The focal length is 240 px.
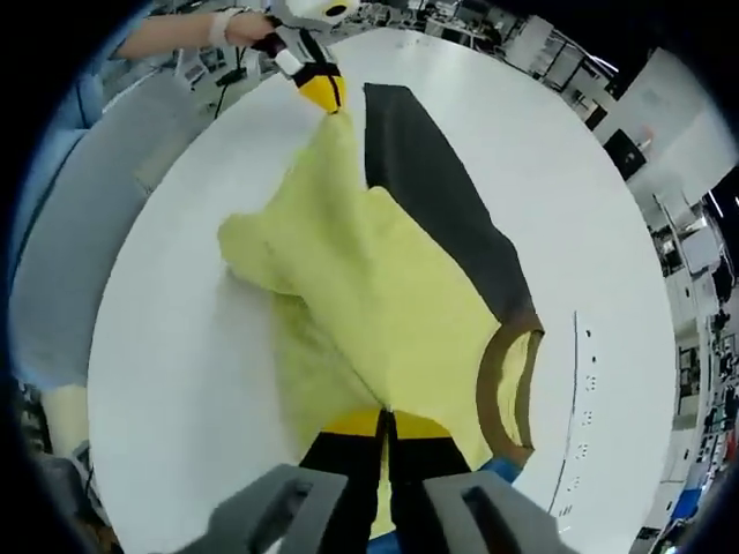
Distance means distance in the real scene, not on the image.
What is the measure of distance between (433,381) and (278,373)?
0.115m

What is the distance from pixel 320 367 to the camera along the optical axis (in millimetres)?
157

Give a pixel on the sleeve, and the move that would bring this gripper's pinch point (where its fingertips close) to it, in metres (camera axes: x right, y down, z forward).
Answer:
(439, 195), offset (0.049, -0.162, 0.110)

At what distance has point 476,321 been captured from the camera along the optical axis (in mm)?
197

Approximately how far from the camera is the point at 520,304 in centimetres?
20.8

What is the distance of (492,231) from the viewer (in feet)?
0.758

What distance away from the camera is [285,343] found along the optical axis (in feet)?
0.545

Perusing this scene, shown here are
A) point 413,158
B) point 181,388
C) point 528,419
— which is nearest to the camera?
point 181,388

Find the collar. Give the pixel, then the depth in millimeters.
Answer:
[508,388], 178 millimeters

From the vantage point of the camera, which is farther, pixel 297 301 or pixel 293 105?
pixel 293 105

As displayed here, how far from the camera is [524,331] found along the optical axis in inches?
7.74

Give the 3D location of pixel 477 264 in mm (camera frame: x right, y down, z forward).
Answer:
(89, -29, 215)

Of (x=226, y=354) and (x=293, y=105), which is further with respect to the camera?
(x=293, y=105)

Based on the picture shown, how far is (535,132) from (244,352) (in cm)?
66.0

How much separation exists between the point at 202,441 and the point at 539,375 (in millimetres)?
307

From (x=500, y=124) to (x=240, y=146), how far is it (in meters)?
0.455

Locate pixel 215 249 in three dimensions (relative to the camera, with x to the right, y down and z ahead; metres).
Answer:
(-0.153, -0.043, 0.182)

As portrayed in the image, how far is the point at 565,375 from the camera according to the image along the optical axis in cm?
19.8

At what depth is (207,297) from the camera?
6.62 inches
